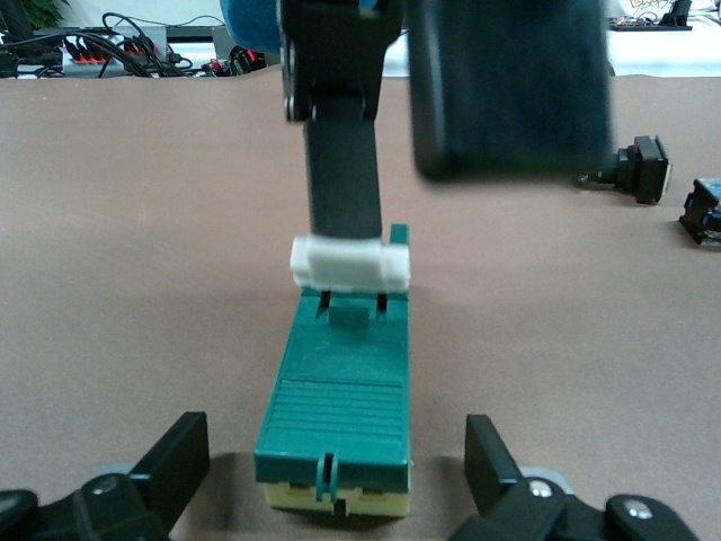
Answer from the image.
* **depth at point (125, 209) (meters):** 0.302
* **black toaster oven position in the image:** no black toaster oven in this image
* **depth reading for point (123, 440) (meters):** 0.155
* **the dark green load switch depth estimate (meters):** 0.132
